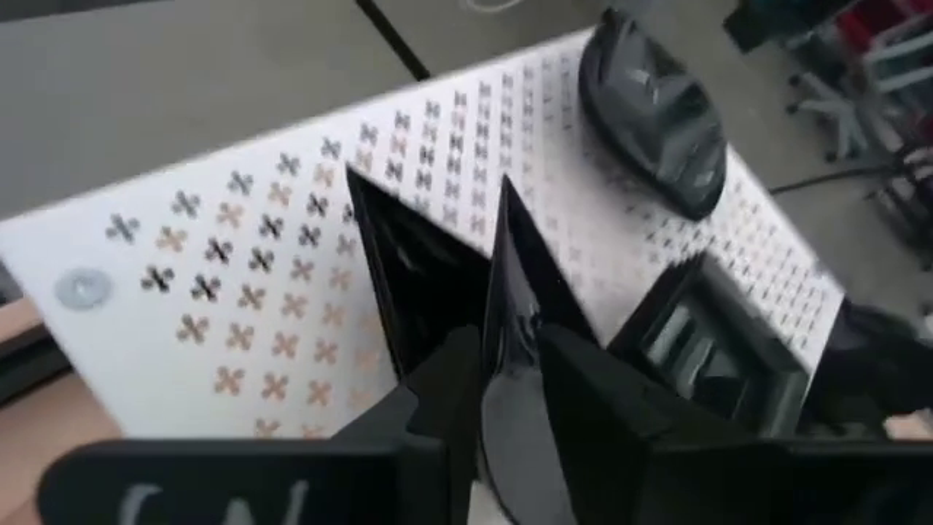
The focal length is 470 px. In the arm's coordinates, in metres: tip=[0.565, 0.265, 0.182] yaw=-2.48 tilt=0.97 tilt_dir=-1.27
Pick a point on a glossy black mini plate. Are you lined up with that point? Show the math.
Glossy black mini plate: pixel (513, 315)
Where the gripper would land if lowered vertically: (514, 349)
Gap right in the image ≈ -0.002 m
Gap up in the image ≈ 0.008 m
Image right, in the arm's axes = (cos(yaw), sin(yaw)) = (cos(-2.48), sin(-2.48)) = (-0.789, -0.614)
Image up, in the arm's axes = (-sin(yaw), cos(yaw)) = (0.614, -0.789)
Move = gap right * image right + gap up * image up = -0.002 * (-0.789, -0.614) + 0.008 * (0.614, -0.789) = (0.006, -0.005) m
Goal = tip + move = (0.565, 0.265) + (0.006, -0.005) = (0.571, 0.260) m
Length of the move = sqrt(0.006^2 + (-0.005)^2) = 0.008 m
Lined up (within 0.02 m)? 0.008 < 0.02, so yes
